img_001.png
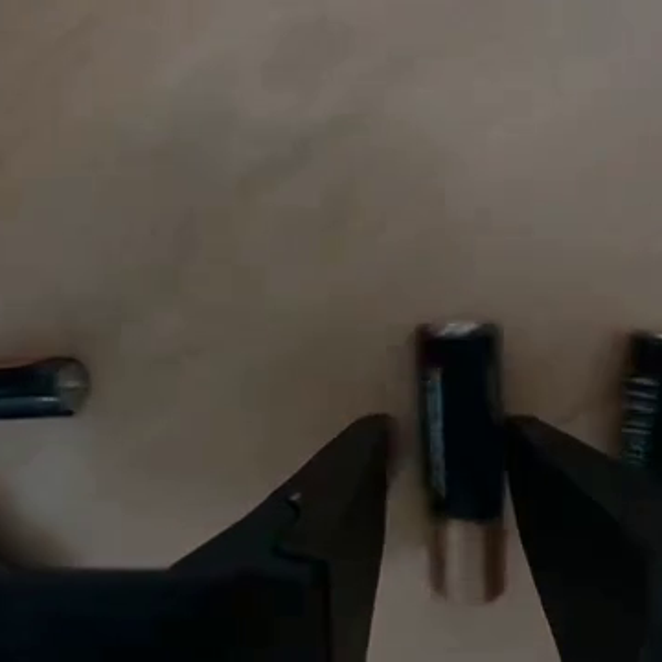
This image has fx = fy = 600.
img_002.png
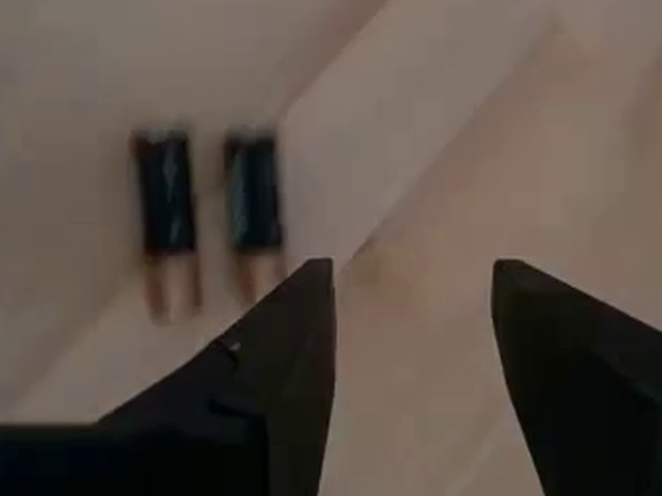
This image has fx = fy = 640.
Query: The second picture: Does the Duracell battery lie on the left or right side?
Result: Left
